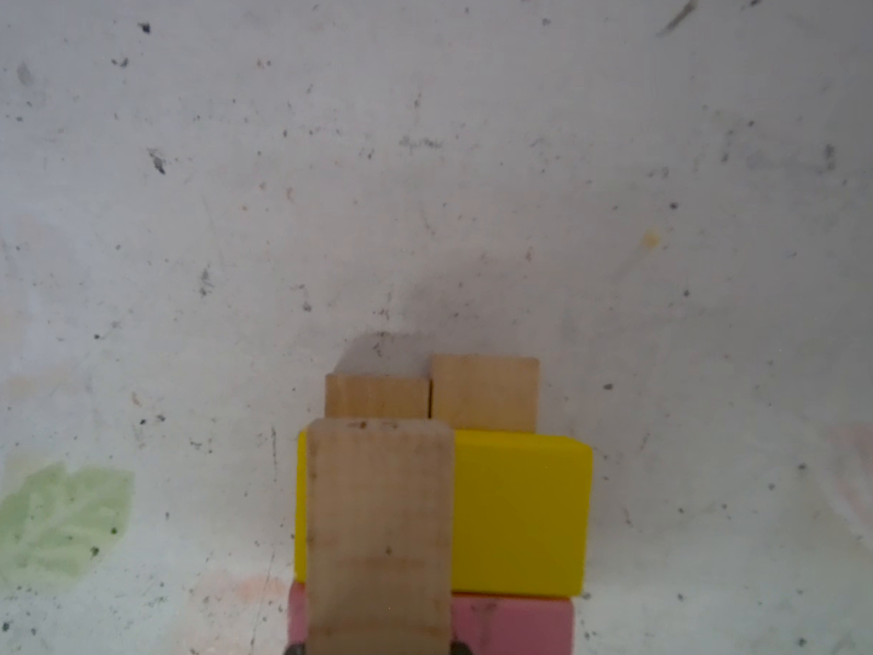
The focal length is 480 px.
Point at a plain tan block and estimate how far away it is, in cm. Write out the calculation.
Location: (482, 388)
Edge pixels: (431, 390), (537, 395)
Size in pixels = sqrt((537 - 431)**2 + (395 - 390)**2) = 106 px
Actual size ~ 2.4 cm
Depth = focal length * actual size / size in pixels = 480 * 2.4 / 106 = 10.9 cm
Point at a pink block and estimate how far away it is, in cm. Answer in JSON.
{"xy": [515, 630], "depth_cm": 10.0}
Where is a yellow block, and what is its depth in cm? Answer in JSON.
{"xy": [520, 502], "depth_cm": 9.8}
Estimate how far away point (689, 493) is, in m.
0.127
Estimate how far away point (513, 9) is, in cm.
11.9
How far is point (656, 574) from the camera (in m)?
0.129
